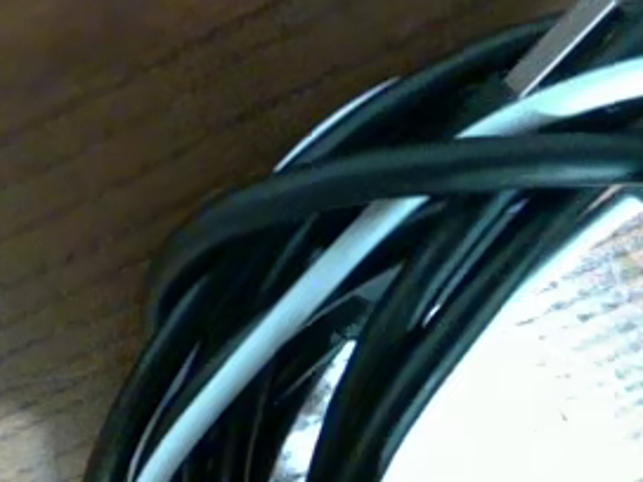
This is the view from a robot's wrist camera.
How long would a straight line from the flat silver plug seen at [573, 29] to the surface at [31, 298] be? about 7 centimetres
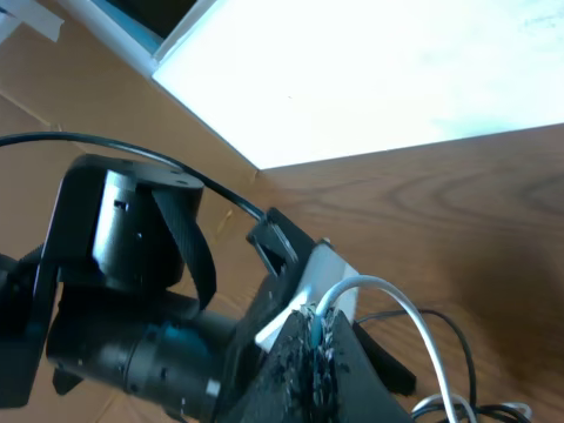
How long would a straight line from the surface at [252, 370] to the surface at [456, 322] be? about 28 centimetres
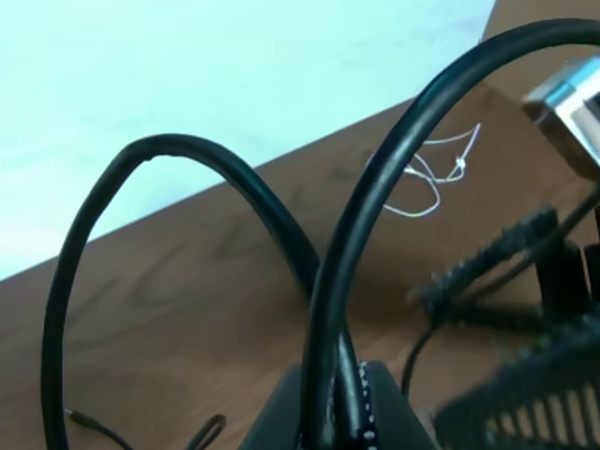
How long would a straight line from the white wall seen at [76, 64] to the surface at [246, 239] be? about 27 centimetres
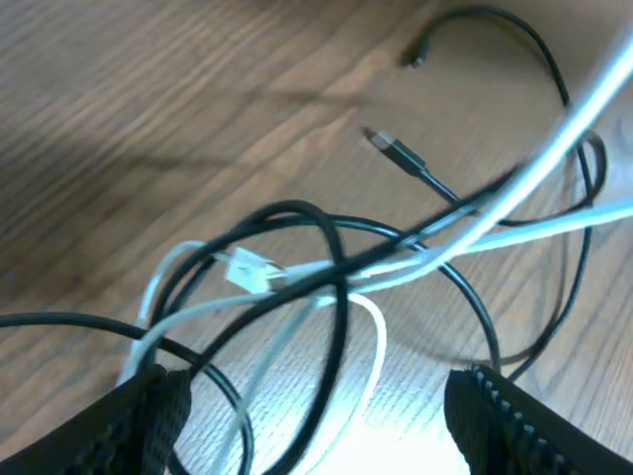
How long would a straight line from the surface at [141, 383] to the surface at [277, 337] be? about 17 centimetres
